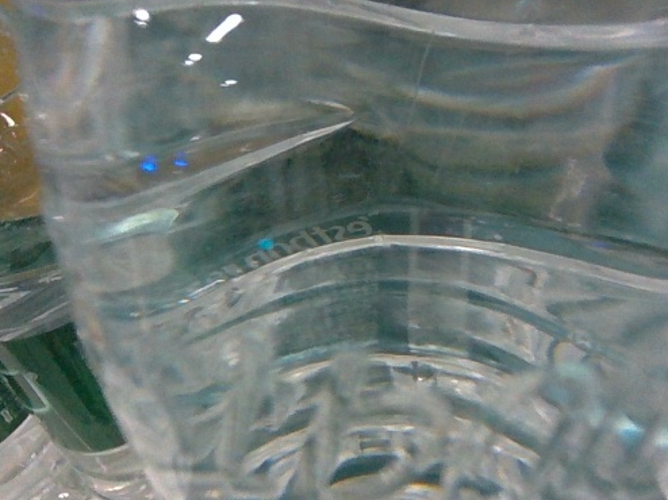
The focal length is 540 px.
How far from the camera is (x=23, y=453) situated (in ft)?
0.639

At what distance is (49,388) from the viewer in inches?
6.26

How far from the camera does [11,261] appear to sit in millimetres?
143

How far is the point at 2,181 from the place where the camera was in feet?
0.440

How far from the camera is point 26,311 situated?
146 mm

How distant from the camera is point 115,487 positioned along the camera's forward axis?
0.203 meters

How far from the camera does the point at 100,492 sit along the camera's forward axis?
8.21 inches

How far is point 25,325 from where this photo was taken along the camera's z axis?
14.7 cm
